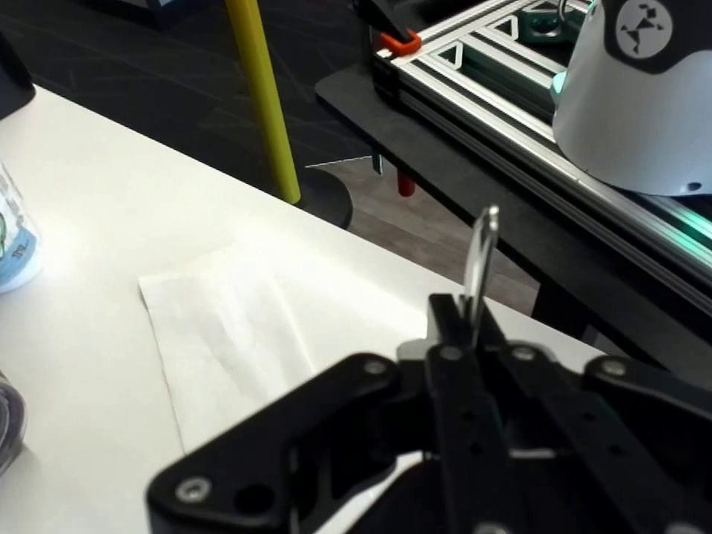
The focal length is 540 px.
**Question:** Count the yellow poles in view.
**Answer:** One yellow pole

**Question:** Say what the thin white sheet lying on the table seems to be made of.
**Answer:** It seems to be made of paper, like a napkin or tissue.

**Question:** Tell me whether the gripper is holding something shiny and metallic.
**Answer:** Yes, it is.

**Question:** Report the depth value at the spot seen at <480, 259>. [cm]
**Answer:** 15.1 centimeters

